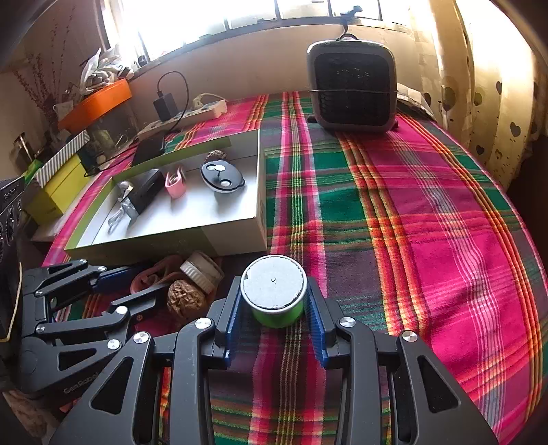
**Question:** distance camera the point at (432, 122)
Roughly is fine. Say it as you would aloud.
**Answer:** Two hundred sixty-eight millimetres

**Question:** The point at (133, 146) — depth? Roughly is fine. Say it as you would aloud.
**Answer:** Four hundred sixty-two millimetres

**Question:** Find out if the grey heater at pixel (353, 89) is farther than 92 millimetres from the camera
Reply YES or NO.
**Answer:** YES

